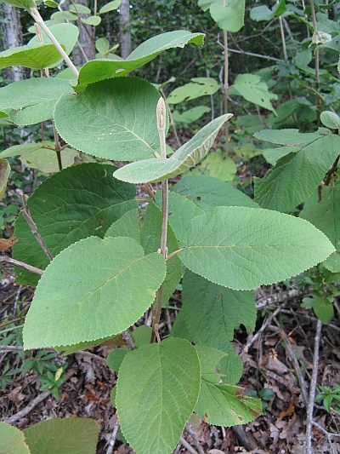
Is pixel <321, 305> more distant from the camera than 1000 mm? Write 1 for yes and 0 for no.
0
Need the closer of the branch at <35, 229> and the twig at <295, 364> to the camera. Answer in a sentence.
The branch is closer.
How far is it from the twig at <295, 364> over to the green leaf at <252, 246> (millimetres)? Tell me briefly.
Close to 449 mm.
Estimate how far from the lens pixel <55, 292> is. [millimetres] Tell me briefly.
275 mm, roughly.
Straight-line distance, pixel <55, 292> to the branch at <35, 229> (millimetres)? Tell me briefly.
Close to 77 mm.
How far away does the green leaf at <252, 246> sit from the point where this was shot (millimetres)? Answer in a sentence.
It's roughly 307 mm from the lens.
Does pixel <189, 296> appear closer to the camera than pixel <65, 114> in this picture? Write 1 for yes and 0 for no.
0
